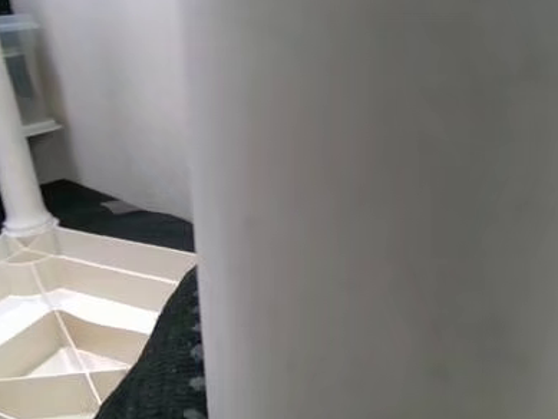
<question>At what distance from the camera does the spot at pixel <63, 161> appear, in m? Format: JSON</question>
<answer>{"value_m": 0.801}</answer>
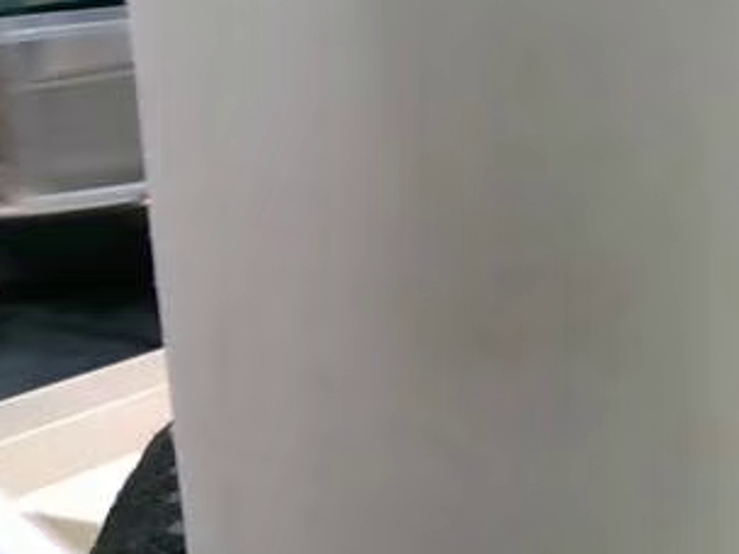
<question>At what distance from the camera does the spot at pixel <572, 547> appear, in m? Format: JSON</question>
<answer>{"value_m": 0.053}</answer>
